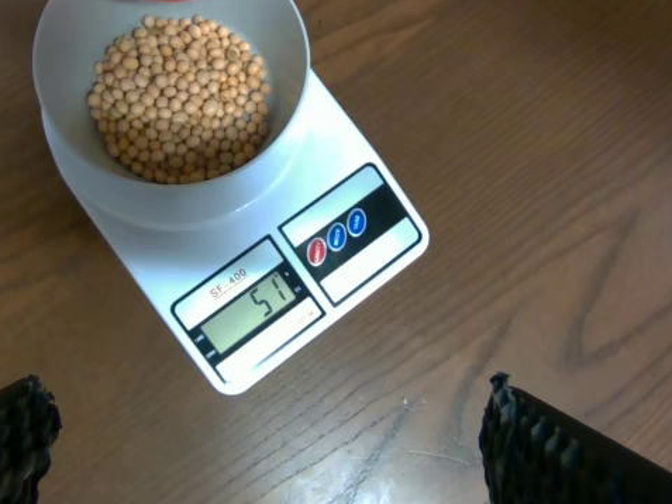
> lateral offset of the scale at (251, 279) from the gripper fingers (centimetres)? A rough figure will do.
I'd say 1 centimeter to the left.
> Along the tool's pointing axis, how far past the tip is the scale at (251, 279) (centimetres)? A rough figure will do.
Still 15 centimeters.
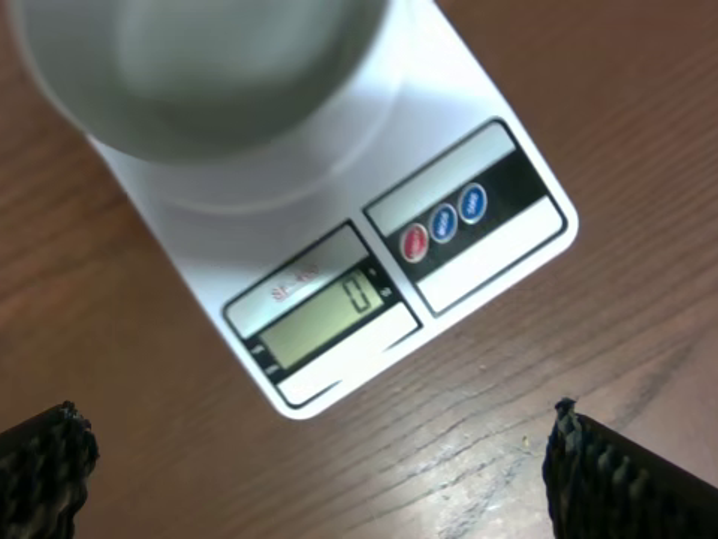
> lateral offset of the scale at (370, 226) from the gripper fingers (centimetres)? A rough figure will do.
I'd say 2 centimeters to the right.
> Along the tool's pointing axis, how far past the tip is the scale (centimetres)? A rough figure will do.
Still 12 centimeters.
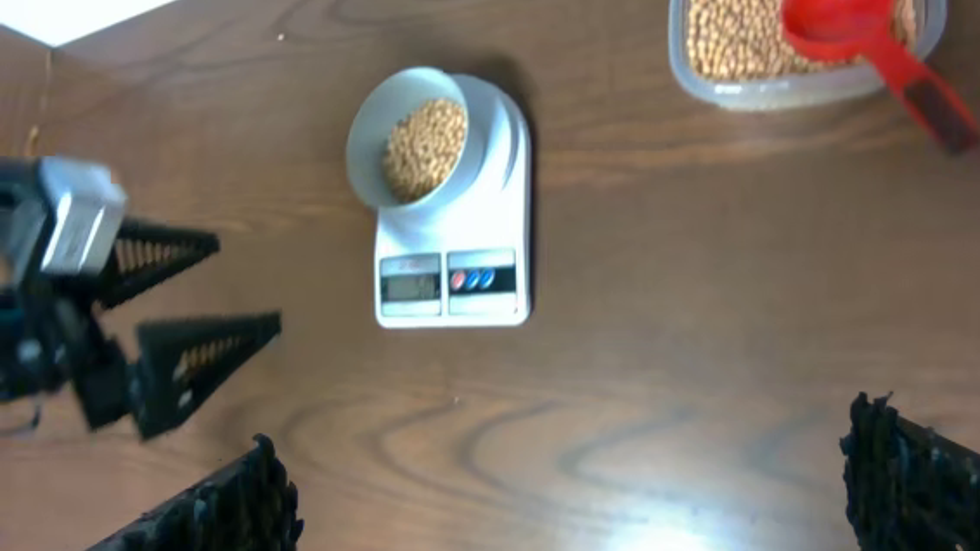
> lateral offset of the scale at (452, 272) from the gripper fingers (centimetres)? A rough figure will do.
I'd say 9 centimeters to the left.
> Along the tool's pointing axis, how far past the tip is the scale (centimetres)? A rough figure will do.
Still 37 centimeters.
